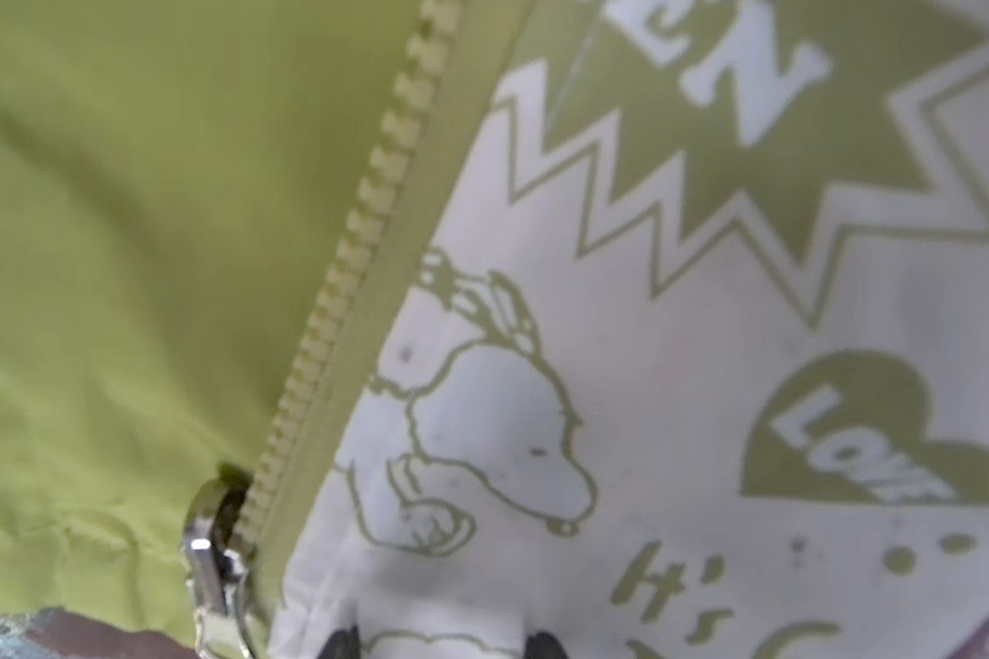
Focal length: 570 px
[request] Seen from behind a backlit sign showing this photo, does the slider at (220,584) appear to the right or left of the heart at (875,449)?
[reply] right
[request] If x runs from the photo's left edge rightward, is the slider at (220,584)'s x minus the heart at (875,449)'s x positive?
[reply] no
